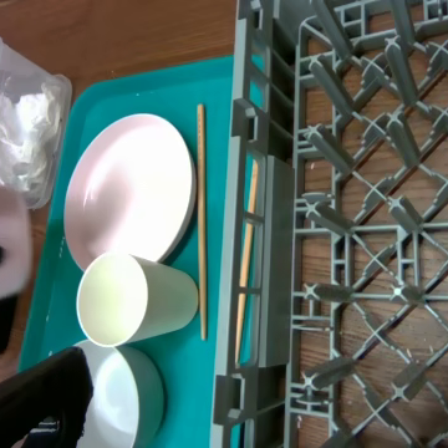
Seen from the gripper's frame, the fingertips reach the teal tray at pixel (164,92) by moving 0.14 m left, 0.01 m up and 0.42 m forward.
